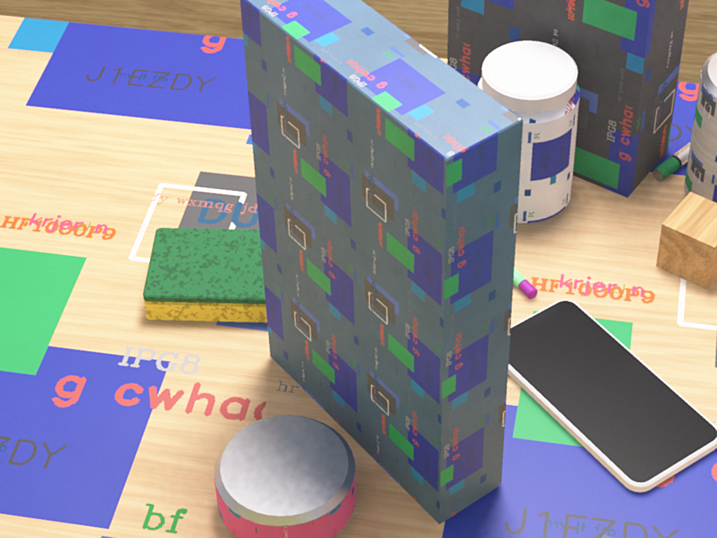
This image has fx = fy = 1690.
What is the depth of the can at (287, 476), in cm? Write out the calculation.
True span ≈ 8.4 cm
Endpoints: (214, 476), (355, 476)
Span in the image = 355 - 214 = 141 px
Depth = focal length × true span / span in the image = 1690 × 8.4 / 141 = 100.7 cm
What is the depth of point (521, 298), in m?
1.157
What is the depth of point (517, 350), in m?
1.110
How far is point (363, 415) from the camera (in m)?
1.040
